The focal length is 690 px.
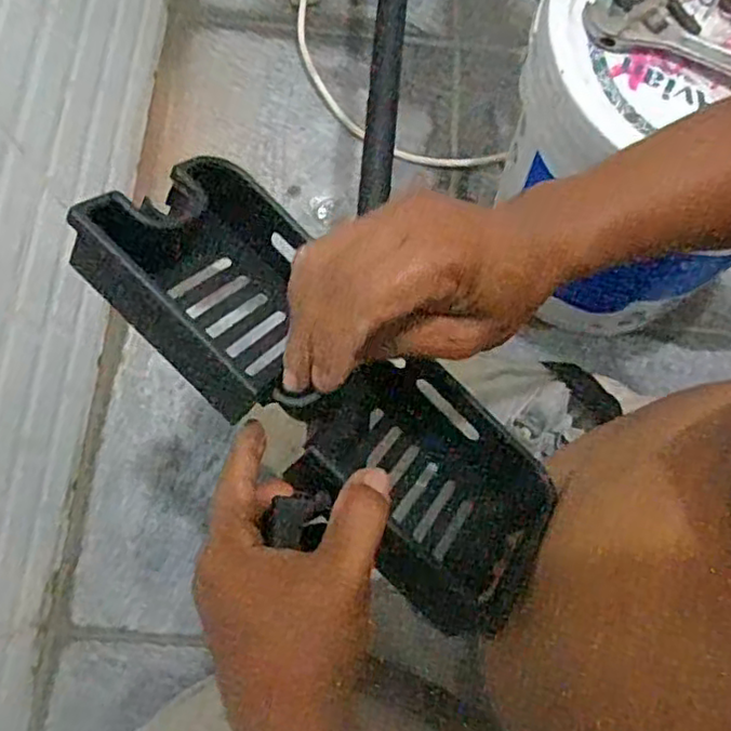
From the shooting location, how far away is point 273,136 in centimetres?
88.7

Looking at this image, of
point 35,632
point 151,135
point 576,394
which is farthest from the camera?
point 151,135

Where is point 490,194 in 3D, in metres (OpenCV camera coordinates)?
(0.161, -0.221, 0.889)

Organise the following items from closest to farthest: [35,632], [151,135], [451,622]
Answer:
1. [451,622]
2. [35,632]
3. [151,135]

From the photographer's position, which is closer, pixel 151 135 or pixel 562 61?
pixel 562 61

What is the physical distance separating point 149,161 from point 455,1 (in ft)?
1.583

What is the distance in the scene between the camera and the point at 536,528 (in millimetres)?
382

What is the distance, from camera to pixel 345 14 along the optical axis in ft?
3.114

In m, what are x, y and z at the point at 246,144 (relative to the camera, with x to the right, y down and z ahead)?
(-0.153, -0.283, 0.883)

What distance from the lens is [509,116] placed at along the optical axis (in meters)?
0.927

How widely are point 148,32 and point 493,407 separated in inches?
26.19

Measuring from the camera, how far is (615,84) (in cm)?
55.2

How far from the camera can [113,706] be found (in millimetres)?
691

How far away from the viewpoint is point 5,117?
1.843 feet

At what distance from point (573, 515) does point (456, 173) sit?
0.608 meters

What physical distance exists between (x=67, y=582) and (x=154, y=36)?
2.175 ft

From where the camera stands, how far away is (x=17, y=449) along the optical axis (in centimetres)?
62.5

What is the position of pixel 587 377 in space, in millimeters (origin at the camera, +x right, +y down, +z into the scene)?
(173, 10, 536)

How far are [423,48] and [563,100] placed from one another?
468 millimetres

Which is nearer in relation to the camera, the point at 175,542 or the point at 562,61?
the point at 562,61

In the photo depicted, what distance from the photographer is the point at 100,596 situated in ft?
2.335

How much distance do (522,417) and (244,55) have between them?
2.183ft

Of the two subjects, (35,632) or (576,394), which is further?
(35,632)
